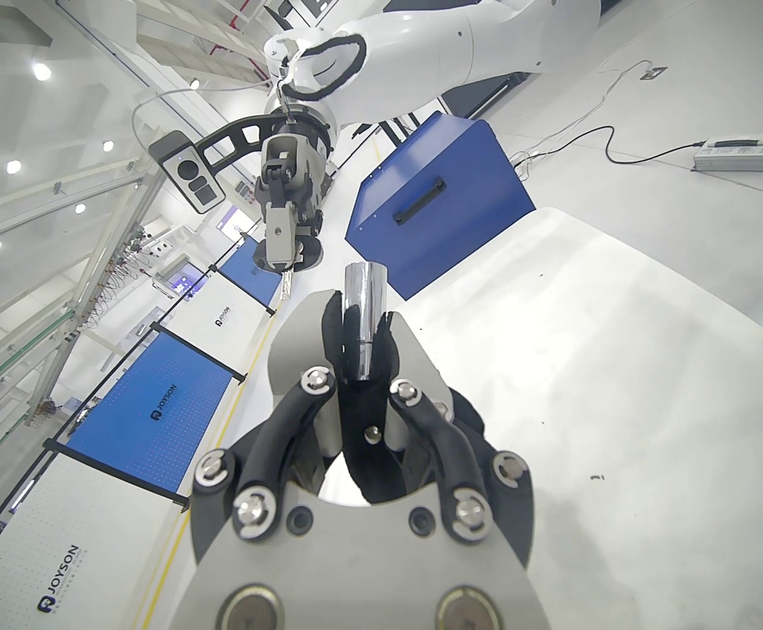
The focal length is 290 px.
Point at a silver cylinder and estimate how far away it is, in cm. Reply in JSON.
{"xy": [364, 281], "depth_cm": 12.7}
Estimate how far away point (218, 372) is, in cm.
338.4
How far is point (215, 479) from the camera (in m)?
0.07
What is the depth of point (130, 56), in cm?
349.9
